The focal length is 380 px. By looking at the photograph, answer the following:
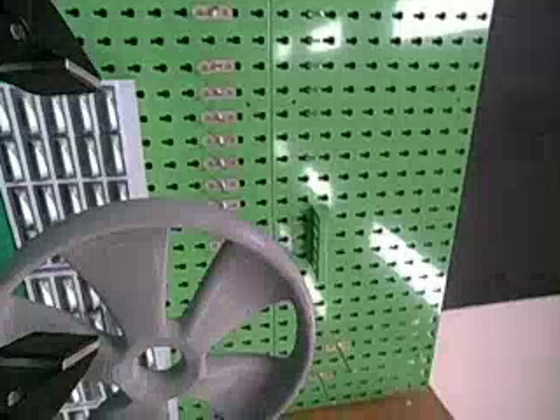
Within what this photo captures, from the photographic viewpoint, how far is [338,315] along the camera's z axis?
1051 millimetres

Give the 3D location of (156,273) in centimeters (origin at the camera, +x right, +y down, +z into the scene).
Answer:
(-9.8, 5.1, 29.8)

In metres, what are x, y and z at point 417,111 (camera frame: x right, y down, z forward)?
(0.319, -0.230, 0.884)

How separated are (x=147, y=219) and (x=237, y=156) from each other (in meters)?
0.586

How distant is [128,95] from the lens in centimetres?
69.4

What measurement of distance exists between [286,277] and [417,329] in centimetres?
94.0

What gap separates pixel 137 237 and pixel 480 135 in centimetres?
99.2

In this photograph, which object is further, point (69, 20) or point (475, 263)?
point (475, 263)

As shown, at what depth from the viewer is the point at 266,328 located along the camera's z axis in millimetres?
1015

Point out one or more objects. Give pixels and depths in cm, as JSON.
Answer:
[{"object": "wheel", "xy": [252, 231], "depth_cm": 30.0}]

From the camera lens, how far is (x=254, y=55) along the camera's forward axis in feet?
2.547

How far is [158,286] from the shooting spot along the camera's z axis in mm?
302

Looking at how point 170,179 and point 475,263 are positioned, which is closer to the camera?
point 170,179

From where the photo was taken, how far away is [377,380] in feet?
3.791

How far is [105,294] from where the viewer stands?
0.954 ft

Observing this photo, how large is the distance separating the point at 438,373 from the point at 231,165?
1054 millimetres

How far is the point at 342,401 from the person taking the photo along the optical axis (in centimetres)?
116.0

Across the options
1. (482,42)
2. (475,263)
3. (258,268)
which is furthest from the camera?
(475,263)
